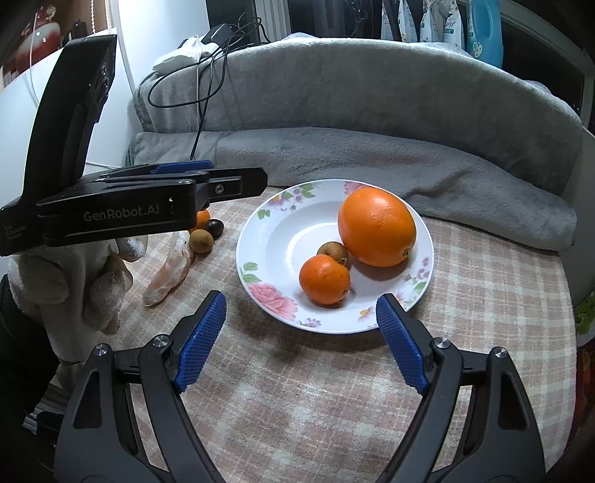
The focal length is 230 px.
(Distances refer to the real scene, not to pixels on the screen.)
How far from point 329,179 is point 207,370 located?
9.90 inches

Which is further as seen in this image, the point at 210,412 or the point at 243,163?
the point at 243,163

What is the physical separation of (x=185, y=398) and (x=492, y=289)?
310 millimetres

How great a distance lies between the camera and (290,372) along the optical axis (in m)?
0.154

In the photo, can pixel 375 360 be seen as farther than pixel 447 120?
No

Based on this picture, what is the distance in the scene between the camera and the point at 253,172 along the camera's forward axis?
5.26 inches

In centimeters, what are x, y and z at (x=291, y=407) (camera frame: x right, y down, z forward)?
(-0.5, 12.6, 13.2)

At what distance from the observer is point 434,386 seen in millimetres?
50

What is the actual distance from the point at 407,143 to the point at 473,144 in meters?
0.093

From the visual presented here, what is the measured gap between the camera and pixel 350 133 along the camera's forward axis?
26.4 centimetres

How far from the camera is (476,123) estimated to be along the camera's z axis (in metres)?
0.191

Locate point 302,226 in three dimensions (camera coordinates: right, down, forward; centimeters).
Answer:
(0.4, -0.9, 25.0)

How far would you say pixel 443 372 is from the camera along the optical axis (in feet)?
0.178

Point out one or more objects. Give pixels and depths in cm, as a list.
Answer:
- dark fruit (215, 227): 25.7 cm
- flowered white plate (283, 238): 23.7 cm
- small mandarin (324, 279): 16.5 cm
- small brown fruit (332, 252): 19.7 cm
- checked table (483, 297): 16.9 cm

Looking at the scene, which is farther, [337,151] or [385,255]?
[337,151]

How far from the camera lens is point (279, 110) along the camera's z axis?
0.294 meters

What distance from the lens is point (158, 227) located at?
0.279 ft

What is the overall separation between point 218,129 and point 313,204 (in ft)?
0.792
